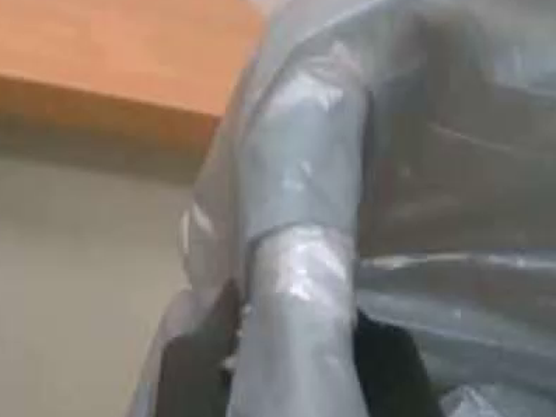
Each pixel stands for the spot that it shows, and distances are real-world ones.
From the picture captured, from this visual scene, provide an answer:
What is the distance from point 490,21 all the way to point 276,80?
4.9 cm

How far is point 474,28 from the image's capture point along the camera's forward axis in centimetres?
15.6

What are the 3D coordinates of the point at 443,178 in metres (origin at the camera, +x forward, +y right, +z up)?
(0.167, 0.039, 0.005)

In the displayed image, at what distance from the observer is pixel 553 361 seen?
18.2 centimetres

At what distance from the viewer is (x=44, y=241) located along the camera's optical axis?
1.045 ft

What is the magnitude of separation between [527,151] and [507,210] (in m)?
0.012

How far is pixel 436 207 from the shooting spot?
170mm

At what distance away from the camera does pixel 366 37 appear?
0.152m

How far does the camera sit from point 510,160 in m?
0.166

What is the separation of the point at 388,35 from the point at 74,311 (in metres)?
0.229

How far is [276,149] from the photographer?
0.140 m

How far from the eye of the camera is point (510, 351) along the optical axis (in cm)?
18.0

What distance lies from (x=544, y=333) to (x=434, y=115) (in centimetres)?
5.5

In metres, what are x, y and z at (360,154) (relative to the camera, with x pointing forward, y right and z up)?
(0.147, 0.017, 0.008)

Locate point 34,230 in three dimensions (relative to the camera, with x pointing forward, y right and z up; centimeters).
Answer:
(31.5, -11.5, -0.8)

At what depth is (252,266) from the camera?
0.135 meters
